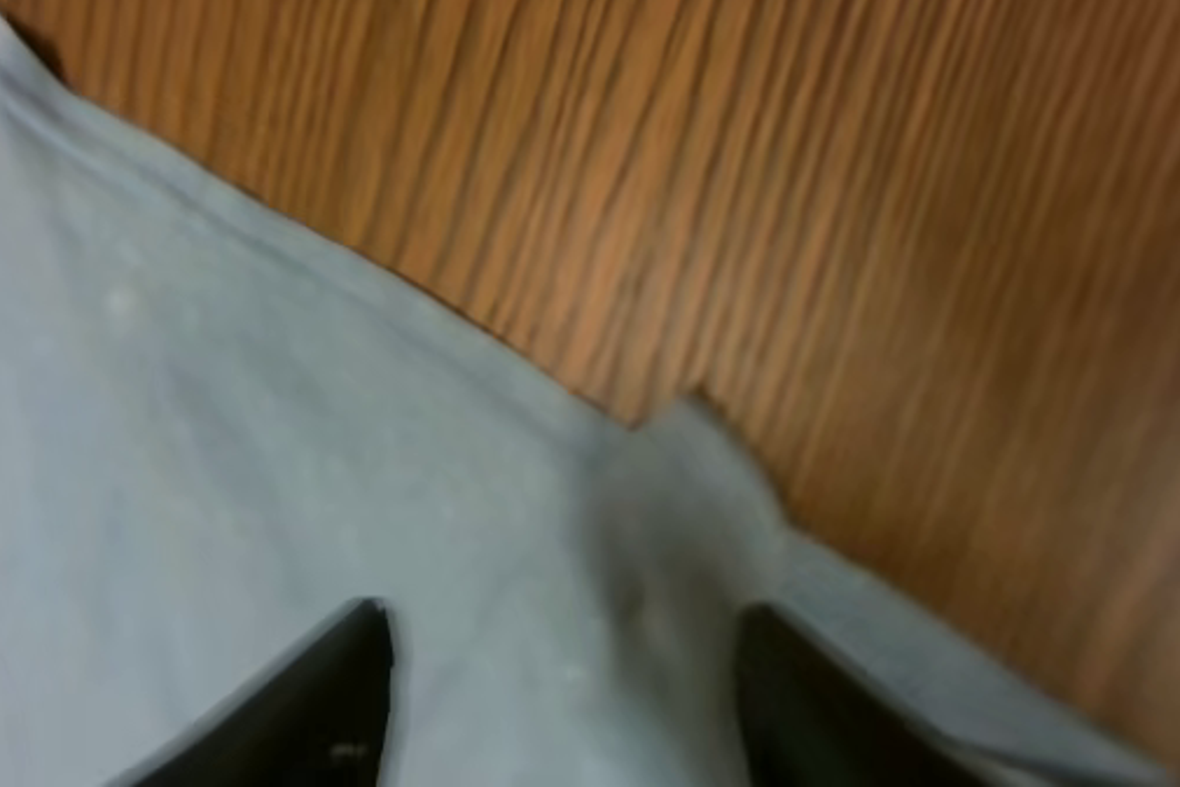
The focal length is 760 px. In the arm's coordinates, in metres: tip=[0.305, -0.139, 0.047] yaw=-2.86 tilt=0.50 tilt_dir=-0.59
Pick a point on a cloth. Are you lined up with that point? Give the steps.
Cloth: pixel (176, 437)
Where the gripper would land: (657, 526)
Error right in the image ≈ -0.124 m
Error up in the image ≈ 0.010 m
Image right, in the arm's axes = (cos(yaw), sin(yaw)) = (cos(-2.86), sin(-2.86)) = (-0.961, -0.278)
Image up, in the arm's axes = (-sin(yaw), cos(yaw)) = (0.278, -0.961)
Move = error right × image right + error up × image up = -0.124 × (-0.961, -0.278) + 0.010 × (0.278, -0.961) = (0.122, 0.025) m
Goal = tip + move = (0.305, -0.139) + (0.122, 0.025) = (0.427, -0.114) m
Distance to move = √(0.122² + 0.025²) = 0.125 m
Lined up (within 0.02 m)? 0.125 ≥ 0.02, so no
